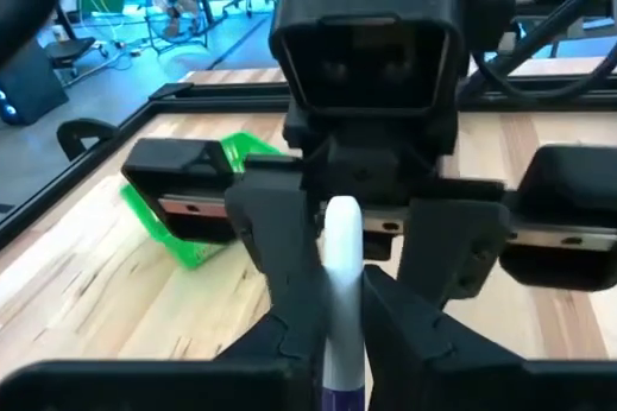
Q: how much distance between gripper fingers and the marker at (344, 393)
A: 2.8 cm
